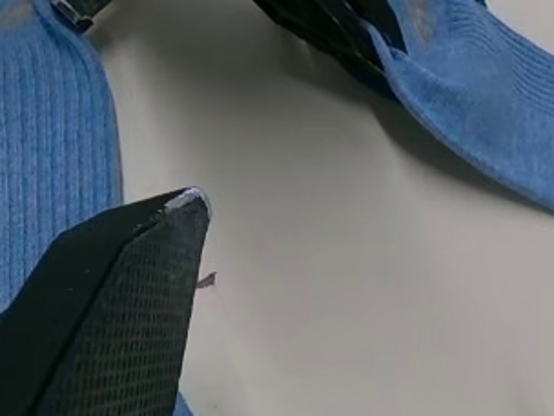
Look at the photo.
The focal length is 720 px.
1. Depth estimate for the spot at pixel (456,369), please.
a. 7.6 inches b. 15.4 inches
a
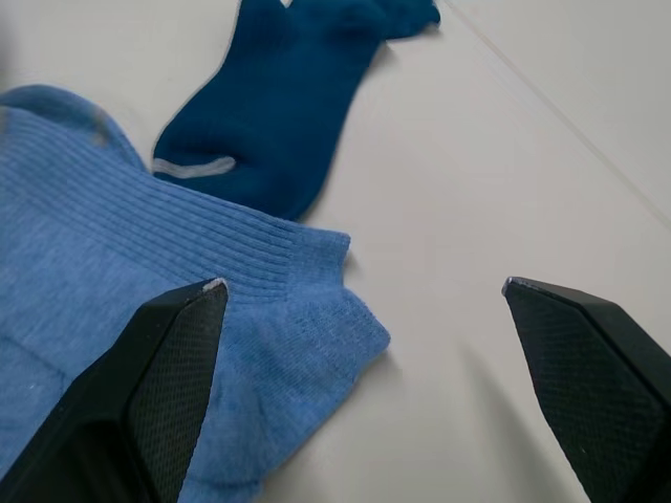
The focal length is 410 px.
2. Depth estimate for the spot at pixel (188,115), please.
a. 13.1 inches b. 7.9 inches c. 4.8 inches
b
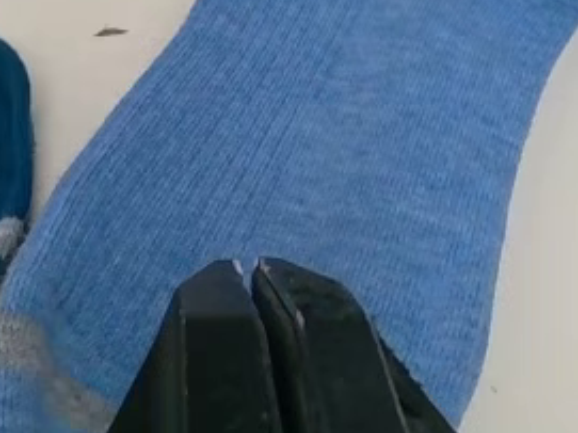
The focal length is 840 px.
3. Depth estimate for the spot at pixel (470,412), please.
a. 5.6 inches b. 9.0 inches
a
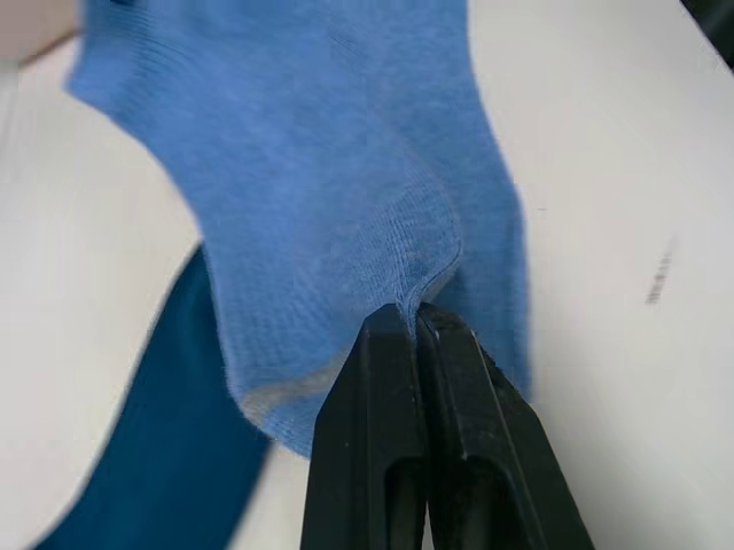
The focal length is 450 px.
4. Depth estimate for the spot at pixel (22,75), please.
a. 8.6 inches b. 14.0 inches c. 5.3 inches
b
